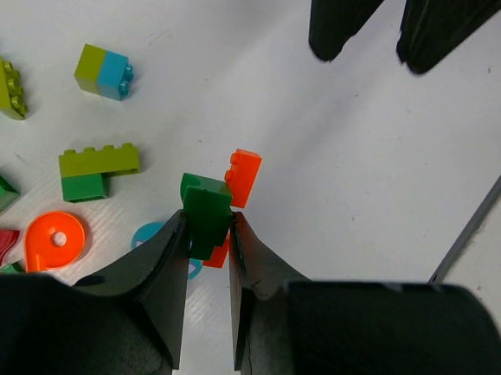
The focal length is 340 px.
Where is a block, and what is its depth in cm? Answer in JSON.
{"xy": [112, 161], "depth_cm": 28.4}
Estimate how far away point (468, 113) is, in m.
0.404
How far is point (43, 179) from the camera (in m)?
0.300
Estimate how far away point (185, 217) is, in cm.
13.1
